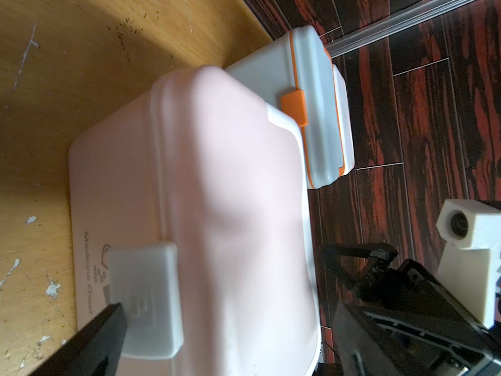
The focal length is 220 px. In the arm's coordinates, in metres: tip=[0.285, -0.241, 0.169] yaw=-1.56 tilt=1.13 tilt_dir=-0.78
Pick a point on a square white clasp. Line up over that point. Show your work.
Square white clasp: pixel (145, 297)
Where the gripper would land: (226, 315)
Error right in the image ≈ -0.017 m
Error up in the image ≈ 0.006 m
Image right, in the arm's axes = (cos(yaw), sin(yaw)) = (cos(-1.56), sin(-1.56)) = (0.011, -1.000)
Image up, in the arm's axes = (-sin(yaw), cos(yaw)) = (1.000, 0.011)
Move = error right · image right + error up · image up = -0.017 · (0.011, -1.000) + 0.006 · (1.000, 0.011) = (0.006, 0.017) m
Target = tip + move = (0.285, -0.241) + (0.006, 0.017) = (0.291, -0.224) m
Distance to move = √(0.006² + 0.017²) = 0.018 m
Already lined up (within 0.02 m)? 0.018 < 0.02, so yes
